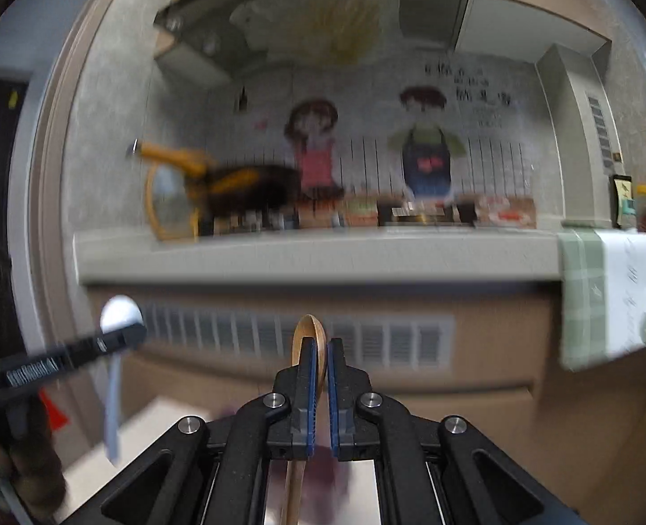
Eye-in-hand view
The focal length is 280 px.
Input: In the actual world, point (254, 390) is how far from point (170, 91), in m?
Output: Around 1.000 meters, point to point.
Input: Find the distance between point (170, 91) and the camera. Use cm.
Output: 74.2 centimeters or so.
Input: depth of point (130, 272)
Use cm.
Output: Close to 41.5 centimeters.
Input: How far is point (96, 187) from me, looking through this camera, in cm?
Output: Around 52.5 centimeters.
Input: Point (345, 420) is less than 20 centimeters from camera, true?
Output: yes
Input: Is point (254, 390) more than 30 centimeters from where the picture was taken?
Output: yes
